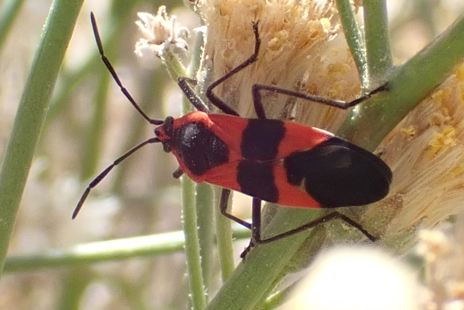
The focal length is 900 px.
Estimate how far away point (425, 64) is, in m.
0.039
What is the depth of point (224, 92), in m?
0.047
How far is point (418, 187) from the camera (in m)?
0.043
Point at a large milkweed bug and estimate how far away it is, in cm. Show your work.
Location: (265, 155)
Opposite edges: (104, 64), (388, 190)
Size in the image = √((388 − 104)² + (190 − 64)²) = 311 px
True size ≈ 1.7 cm
Depth = focal length × true size / size in the image = 900 × 1.7 / 311 = 4.9 cm
